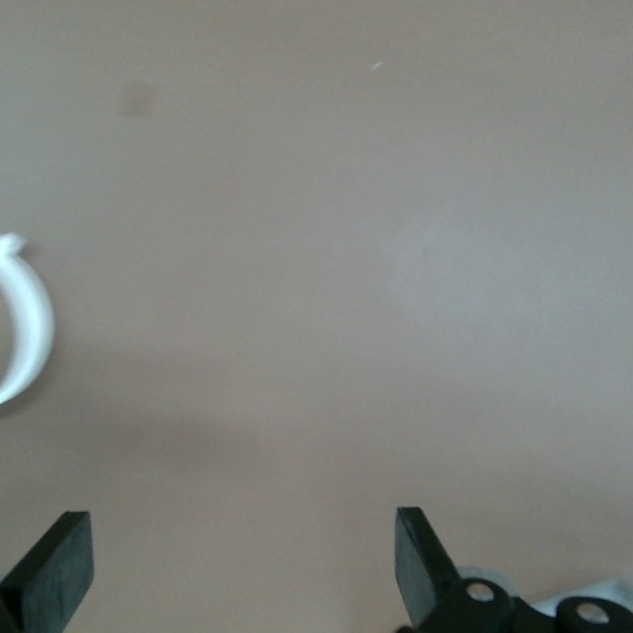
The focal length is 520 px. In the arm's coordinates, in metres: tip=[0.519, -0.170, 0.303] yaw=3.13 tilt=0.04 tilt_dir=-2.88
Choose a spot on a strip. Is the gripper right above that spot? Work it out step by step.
Strip: pixel (20, 340)
Going straight down, the gripper lands at: (255, 367)
Gap right in the image ≈ -0.212 m
Gap up in the image ≈ 0.031 m
Image right, in the arm's axes = (cos(yaw), sin(yaw)) = (cos(3.13), sin(3.13)) = (-1.000, 0.012)
Image up, in the arm's axes = (-sin(yaw), cos(yaw)) = (-0.012, -1.000)
Move = gap right * image right + gap up * image up = -0.212 * (-1.000, 0.012) + 0.031 * (-0.012, -1.000) = (0.212, -0.034) m
Target = tip + move = (0.519, -0.170) + (0.212, -0.034) = (0.731, -0.204) m
Length of the move = sqrt(0.212^2 + (-0.034)^2) = 0.215 m
Lined up (within 0.02 m)? 0.215 >= 0.02, so no
